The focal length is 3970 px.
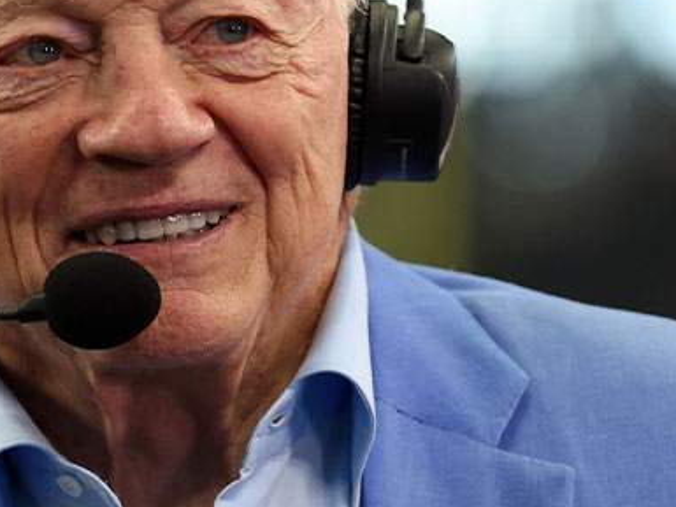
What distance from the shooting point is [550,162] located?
7.08 m

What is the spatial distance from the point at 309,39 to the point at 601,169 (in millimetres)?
4325

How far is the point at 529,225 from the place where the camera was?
7.02 m

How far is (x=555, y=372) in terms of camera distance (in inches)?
115

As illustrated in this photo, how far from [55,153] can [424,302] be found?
1.59 ft

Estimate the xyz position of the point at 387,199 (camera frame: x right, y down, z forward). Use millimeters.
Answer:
(86, -96, 6987)

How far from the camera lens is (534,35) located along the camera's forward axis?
7.09 metres

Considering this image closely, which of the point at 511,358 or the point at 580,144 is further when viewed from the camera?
the point at 580,144

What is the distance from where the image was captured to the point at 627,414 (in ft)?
9.24

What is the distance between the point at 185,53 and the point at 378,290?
17.7 inches

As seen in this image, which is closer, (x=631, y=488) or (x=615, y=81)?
(x=631, y=488)

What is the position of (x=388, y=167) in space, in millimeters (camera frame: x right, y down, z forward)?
(37, -63, 2909)

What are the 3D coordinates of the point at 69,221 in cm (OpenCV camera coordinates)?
(-18, -2, 268)

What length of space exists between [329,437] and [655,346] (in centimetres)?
25

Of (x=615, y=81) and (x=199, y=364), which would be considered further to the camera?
(x=615, y=81)

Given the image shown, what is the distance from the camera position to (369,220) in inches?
275

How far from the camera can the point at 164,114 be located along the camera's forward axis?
2.57 meters

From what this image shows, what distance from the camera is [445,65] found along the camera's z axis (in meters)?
2.89

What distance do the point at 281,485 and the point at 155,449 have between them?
0.35 feet

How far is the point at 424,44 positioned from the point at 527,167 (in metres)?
4.19

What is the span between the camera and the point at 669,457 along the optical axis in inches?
108
